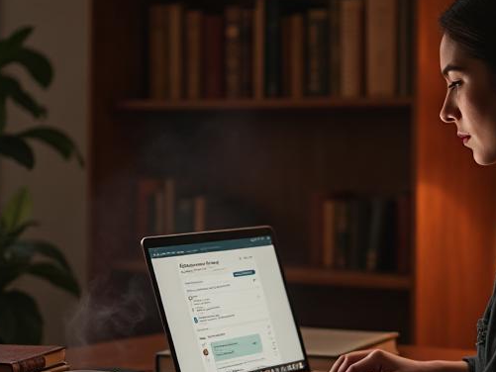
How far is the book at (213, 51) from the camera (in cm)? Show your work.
Opposite edges: (213, 13), (213, 99)
Physical size ≈ 26.6 cm
Apparent size = 99 - 13 = 86 px
Focal length ≈ 1080 px
Distance from the camera = focal length × physical size / apparent size = 1080 × 26.6 / 86 = 334.0 cm
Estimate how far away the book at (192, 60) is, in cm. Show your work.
Opposite edges: (193, 10), (193, 100)
Physical size ≈ 28.1 cm
Apparent size = 100 - 10 = 90 px
Distance from the camera = focal length × physical size / apparent size = 1080 × 28.1 / 90 = 337.2 cm
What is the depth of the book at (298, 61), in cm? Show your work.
Opposite edges: (297, 14), (297, 99)
Physical size ≈ 25.3 cm
Apparent size = 99 - 14 = 85 px
Distance from the camera = focal length × physical size / apparent size = 1080 × 25.3 / 85 = 321.5 cm
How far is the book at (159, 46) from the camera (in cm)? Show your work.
Opposite edges: (158, 4), (158, 99)
Physical size ≈ 30.2 cm
Apparent size = 99 - 4 = 95 px
Distance from the camera = focal length × physical size / apparent size = 1080 × 30.2 / 95 = 343.3 cm
